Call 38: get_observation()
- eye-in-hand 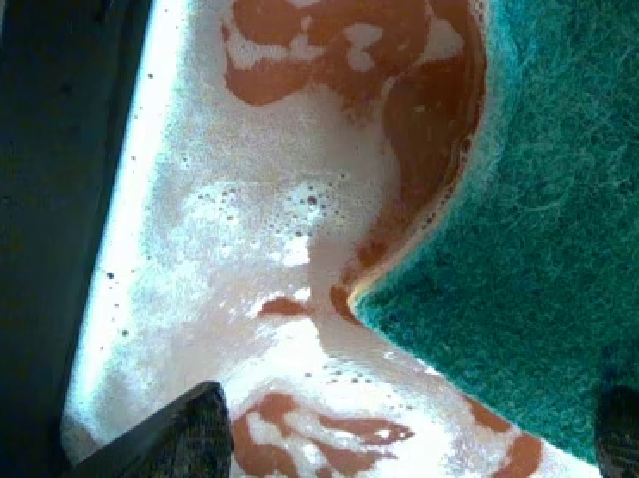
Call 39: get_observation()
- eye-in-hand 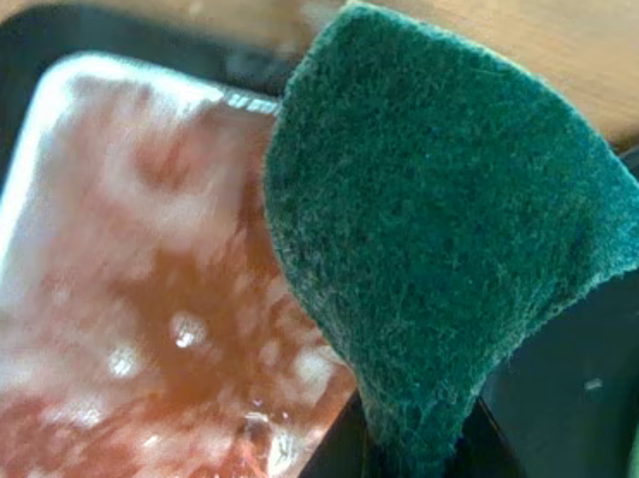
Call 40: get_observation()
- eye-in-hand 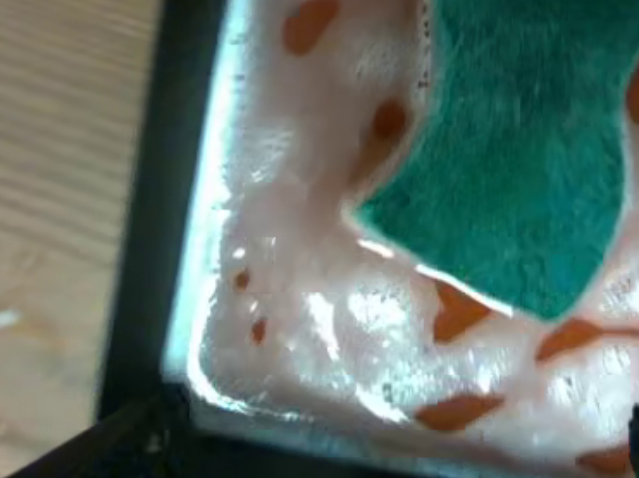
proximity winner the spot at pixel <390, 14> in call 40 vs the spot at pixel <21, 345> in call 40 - the spot at pixel <390, 14> in call 40
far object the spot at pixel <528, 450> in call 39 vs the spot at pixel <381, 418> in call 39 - the spot at pixel <528, 450> in call 39
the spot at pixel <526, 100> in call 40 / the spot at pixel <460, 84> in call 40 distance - 0.7 inches
